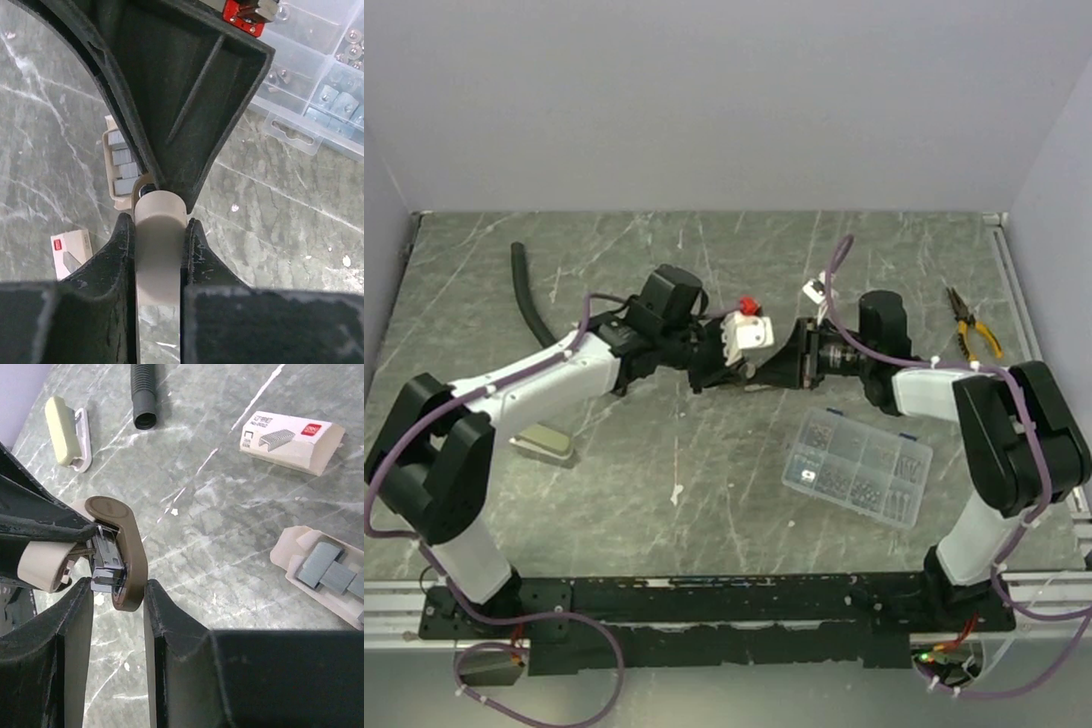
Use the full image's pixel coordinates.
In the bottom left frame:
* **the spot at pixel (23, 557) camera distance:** 0.126 m
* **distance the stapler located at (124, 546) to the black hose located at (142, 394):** 0.232 m
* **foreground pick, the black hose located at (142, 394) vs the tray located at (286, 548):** The tray
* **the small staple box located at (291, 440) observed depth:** 0.203 m
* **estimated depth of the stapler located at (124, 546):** 0.145 m
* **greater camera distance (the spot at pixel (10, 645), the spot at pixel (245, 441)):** The spot at pixel (245, 441)
